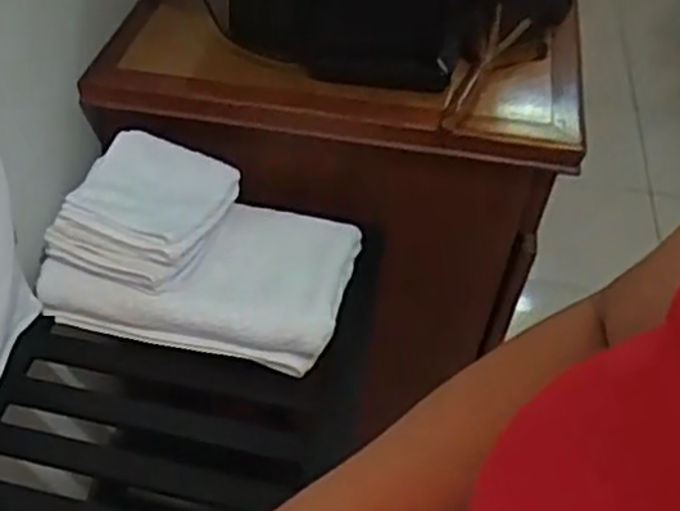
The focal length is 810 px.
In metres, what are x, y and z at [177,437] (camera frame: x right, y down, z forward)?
(-0.171, 0.190, 0.827)

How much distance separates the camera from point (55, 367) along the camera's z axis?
0.866 m

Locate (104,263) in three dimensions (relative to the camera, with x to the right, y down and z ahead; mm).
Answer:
(-263, 10, 874)

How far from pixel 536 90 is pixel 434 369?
0.377 meters

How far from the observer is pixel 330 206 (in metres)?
0.999

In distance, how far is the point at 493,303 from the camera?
1.134m

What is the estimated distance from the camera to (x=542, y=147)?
97.5 centimetres

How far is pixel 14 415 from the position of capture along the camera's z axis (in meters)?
0.813

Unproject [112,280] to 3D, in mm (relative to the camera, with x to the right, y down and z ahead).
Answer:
(-254, 28, 875)

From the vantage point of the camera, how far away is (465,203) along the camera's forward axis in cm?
104.2

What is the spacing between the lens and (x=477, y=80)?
3.401ft

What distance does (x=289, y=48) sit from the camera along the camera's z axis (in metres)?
1.049

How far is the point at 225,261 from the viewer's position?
93.6 centimetres
